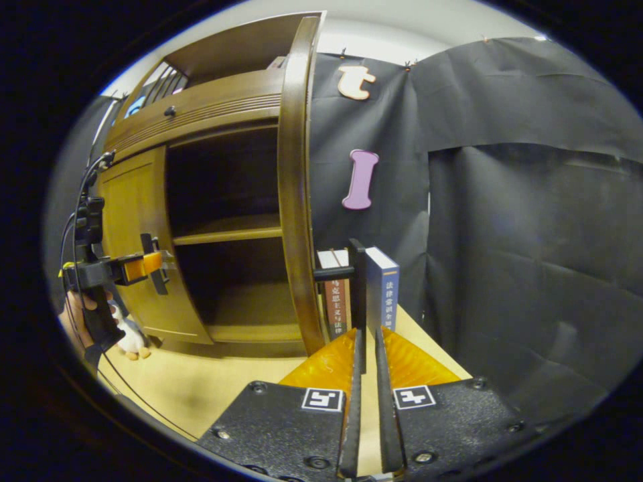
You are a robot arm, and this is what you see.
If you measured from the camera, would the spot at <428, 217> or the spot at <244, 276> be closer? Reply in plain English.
It's the spot at <244, 276>.
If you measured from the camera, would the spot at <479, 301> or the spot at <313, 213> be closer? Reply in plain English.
It's the spot at <479, 301>.
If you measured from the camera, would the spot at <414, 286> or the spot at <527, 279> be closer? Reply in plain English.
It's the spot at <527, 279>.
